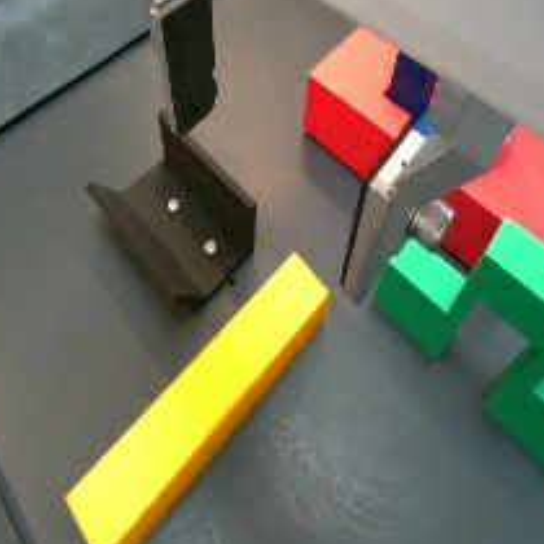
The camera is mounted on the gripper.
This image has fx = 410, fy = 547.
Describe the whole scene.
A robot gripper's fingers reach in over a dark grey surface. Below them are a long yellow bar, a black angled holder fixed with two screws, and red and green blocky pieces toward the right. A bit of blue also shows near the top right.
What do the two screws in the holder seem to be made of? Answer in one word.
Metal
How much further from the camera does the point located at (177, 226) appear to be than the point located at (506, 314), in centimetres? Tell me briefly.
by 10.4 cm
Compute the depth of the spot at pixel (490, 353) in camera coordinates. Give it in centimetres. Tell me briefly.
I'd say 33.0 cm.
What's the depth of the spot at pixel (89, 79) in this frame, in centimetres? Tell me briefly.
Roughly 44.8 cm from the viewpoint.
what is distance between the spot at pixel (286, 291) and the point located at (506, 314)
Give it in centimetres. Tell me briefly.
Best guess: 14.0 cm.
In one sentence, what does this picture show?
It shows a gripper above a grey work surface with a black holder and some brightly coloured blocky pieces.
